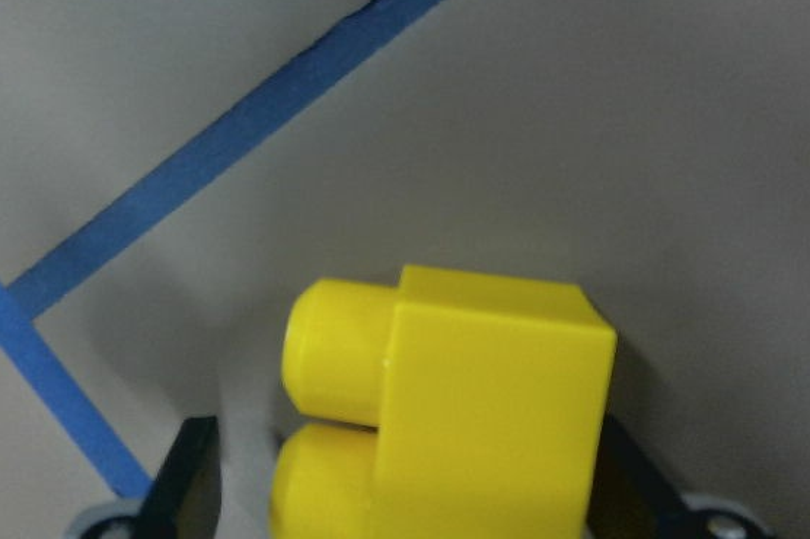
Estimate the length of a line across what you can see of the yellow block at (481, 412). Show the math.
Actual size ≈ 5.4 cm
Edges: (290, 398), (602, 421)
Apparent size = √((602 - 290)² + (421 - 398)²) = 313 px
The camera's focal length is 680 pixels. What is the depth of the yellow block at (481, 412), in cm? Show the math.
Depth = focal length × actual size / apparent size = 680 × 5.4 / 313 = 11.7 cm
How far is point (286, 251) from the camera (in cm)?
14.5
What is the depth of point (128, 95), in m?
0.14
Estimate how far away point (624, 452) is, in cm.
13.0
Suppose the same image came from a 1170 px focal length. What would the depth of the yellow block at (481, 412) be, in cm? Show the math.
Depth = focal length × actual size / apparent size = 1170 × 5.4 / 313 = 20.2 cm
